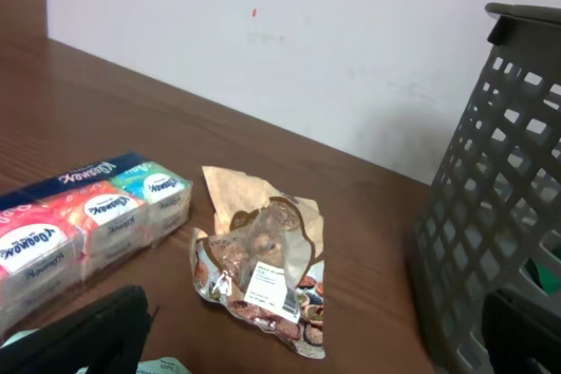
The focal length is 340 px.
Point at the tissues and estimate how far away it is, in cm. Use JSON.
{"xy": [69, 231], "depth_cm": 22.4}
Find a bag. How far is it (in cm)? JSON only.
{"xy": [264, 269], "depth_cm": 29.6}
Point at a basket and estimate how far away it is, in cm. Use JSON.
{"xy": [533, 205], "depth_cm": 21.2}
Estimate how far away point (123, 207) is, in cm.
25.9
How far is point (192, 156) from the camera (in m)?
0.45
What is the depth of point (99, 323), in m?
0.07
